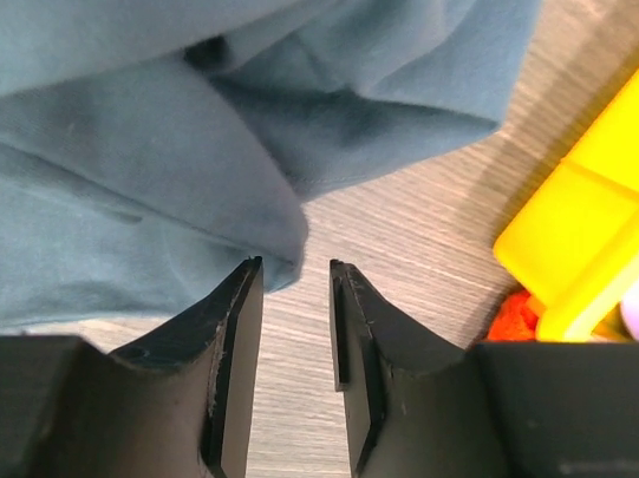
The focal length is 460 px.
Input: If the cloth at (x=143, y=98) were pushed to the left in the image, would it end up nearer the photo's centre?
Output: no
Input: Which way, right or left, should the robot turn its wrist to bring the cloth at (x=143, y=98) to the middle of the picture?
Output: left
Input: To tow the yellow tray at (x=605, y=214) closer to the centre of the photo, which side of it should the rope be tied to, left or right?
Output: left
